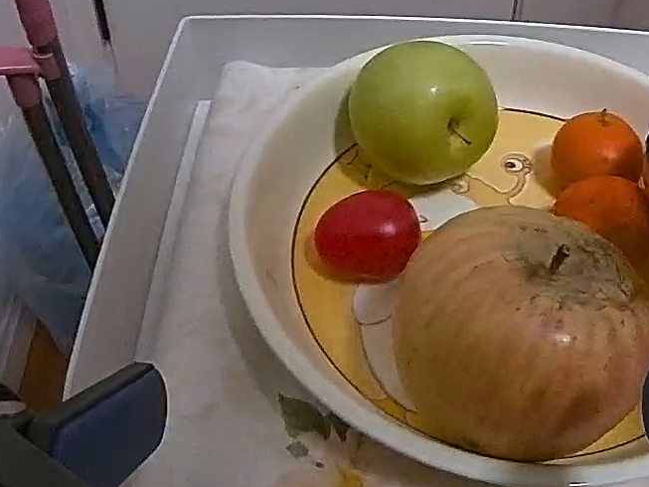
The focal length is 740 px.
If the large reddish apple at [523, 330] tows the green apple at [423, 109] behind it, which way is the pair heading in the image, right or left?
Right.
Using pixel coordinates with the origin at the top-left corner, does the green apple at [423, 109] have a smaller x value than the large reddish apple at [523, 330]?
Yes.
Does the large reddish apple at [523, 330] miss out on being the less distant of it and the green apple at [423, 109] from the lens?
No.
